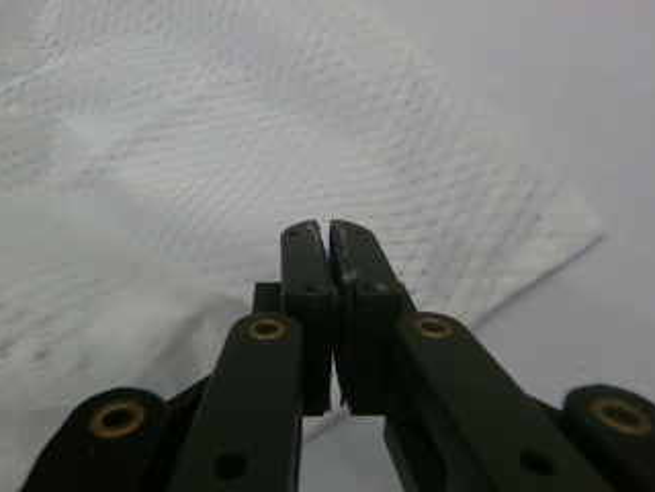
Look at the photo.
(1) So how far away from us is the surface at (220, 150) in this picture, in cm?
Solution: approx. 18.9cm
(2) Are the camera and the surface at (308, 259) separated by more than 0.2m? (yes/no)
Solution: no
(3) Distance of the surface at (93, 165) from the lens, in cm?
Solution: approx. 19.5cm
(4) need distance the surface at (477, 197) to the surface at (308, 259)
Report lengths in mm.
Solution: approx. 90mm
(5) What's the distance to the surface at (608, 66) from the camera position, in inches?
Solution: approx. 6.8in
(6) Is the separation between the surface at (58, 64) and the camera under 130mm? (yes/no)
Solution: no
